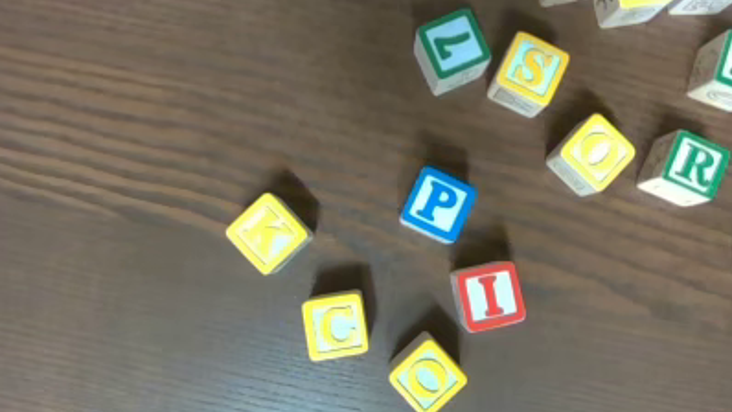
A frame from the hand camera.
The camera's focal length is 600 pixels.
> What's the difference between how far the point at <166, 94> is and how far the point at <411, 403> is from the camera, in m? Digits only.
0.047
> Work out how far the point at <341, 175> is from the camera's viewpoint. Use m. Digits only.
0.331
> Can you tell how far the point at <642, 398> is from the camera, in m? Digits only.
0.317
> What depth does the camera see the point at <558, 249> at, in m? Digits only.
0.325
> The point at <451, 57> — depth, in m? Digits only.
0.304
